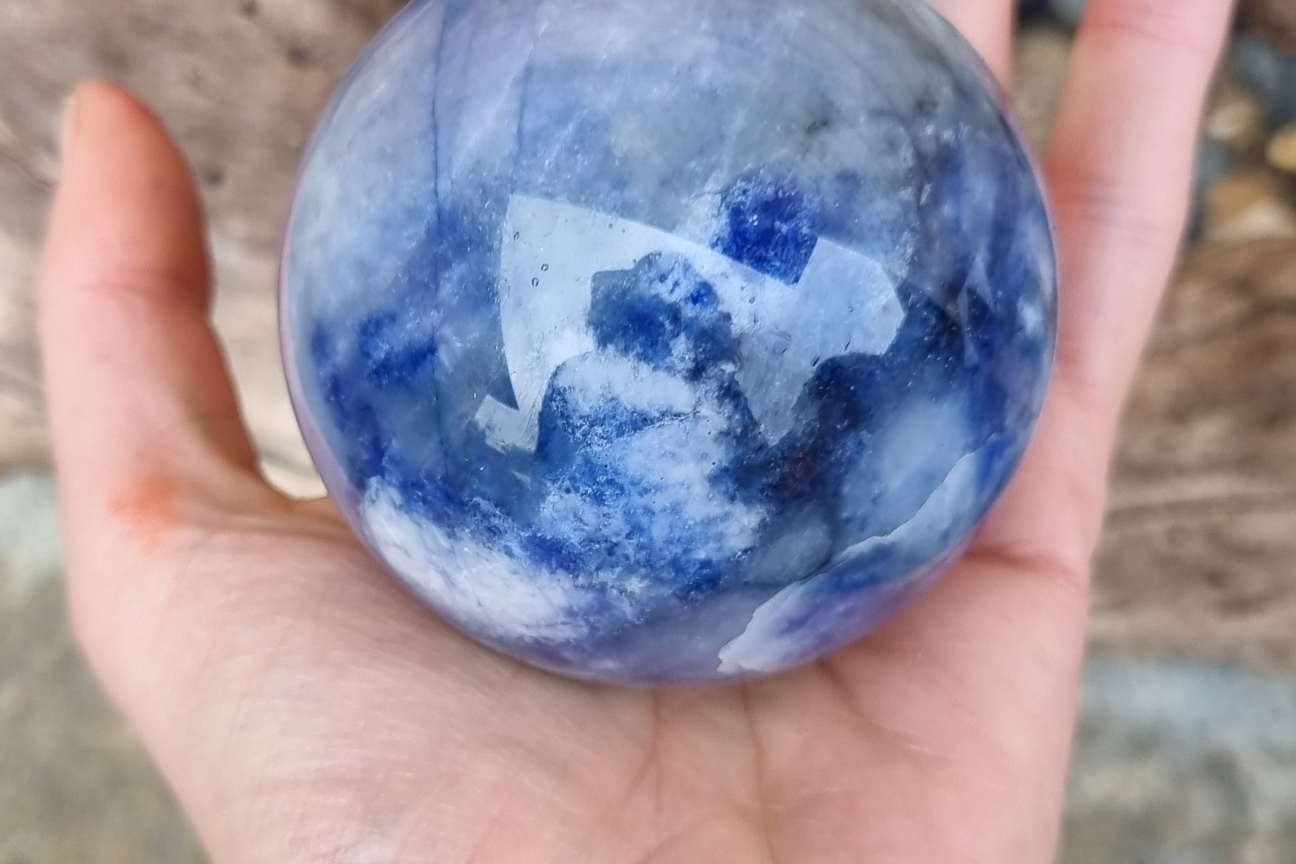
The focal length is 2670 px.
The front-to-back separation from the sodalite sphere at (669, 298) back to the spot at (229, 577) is 4.1 cm.
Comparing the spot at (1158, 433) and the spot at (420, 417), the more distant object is the spot at (1158, 433).
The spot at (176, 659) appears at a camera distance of 28.7 cm.
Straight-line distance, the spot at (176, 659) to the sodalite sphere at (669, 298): 7.5 cm.
